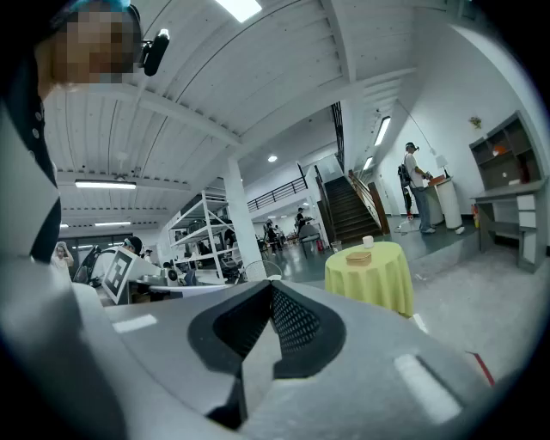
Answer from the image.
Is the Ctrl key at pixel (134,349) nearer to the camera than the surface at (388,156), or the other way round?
I can't see the Ctrl key here.
